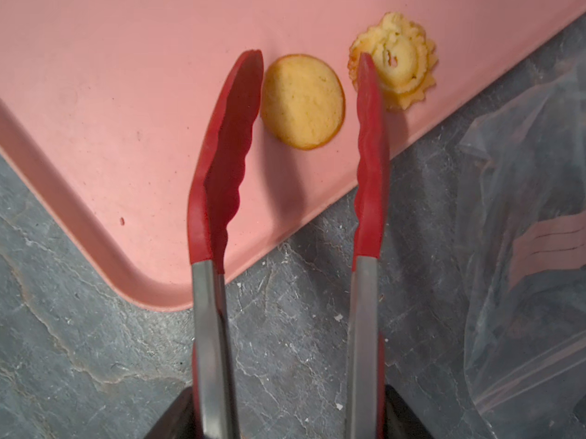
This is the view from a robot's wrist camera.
Suppose a toy car drives from the pink tray at (85, 58) straight to the photo's right side. Does it have to cross the middle of the photo? -> yes
In a left-to-right scan of the image, is the pink tray at (85, 58) met after or before the midpoint? -> before
